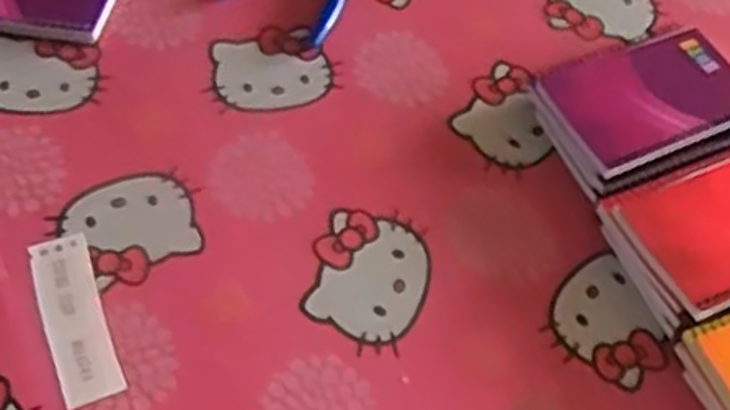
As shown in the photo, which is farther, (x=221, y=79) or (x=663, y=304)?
(x=221, y=79)

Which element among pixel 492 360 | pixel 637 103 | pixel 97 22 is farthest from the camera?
pixel 97 22

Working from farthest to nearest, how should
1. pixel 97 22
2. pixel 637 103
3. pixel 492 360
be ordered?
1. pixel 97 22
2. pixel 637 103
3. pixel 492 360

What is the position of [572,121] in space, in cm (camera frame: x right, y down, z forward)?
(13.0, -5.2, 60.0)

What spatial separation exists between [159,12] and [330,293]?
25.4 cm

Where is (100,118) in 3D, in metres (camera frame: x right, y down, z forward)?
(-0.171, -0.056, 0.629)

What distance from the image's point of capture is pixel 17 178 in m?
0.60

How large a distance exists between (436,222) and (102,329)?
0.674ft

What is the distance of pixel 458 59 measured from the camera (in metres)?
0.66

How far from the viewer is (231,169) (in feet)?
1.99

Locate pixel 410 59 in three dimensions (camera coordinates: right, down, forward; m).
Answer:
(0.032, -0.101, 0.668)

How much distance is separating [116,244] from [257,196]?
3.44 inches

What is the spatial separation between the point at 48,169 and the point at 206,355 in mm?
166

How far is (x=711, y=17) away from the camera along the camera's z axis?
0.70 metres

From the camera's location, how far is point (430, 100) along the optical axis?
647 mm

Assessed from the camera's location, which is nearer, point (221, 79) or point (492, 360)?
point (492, 360)

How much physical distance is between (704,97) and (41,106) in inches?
16.97

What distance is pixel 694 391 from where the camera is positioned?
526 mm

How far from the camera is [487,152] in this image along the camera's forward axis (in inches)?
24.64

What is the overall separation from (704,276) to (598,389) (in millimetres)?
89

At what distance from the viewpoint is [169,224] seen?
1.910 ft

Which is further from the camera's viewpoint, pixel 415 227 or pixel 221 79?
pixel 221 79

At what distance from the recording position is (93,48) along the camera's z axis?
2.157 ft
